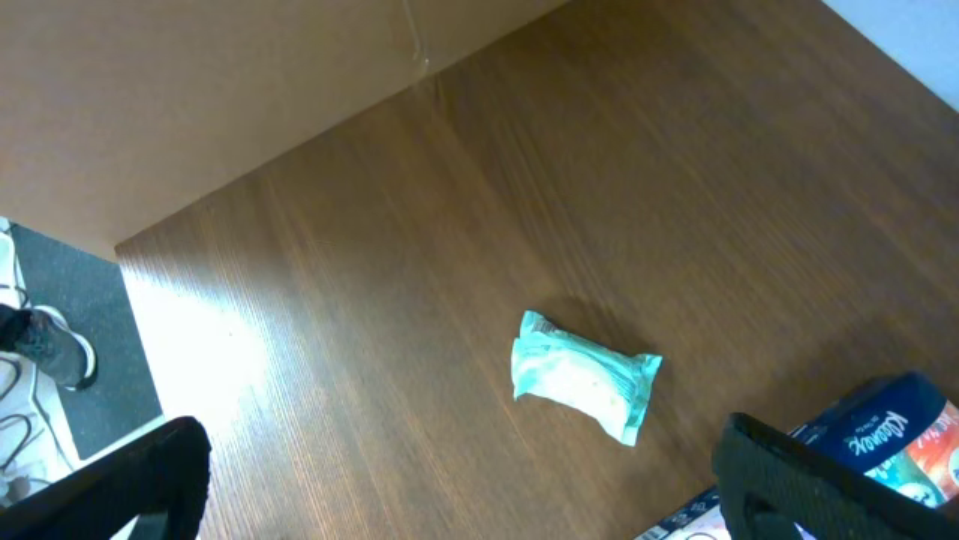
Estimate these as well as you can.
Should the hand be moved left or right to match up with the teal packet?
Right.
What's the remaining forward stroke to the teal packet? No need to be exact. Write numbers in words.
Twenty-four centimetres.
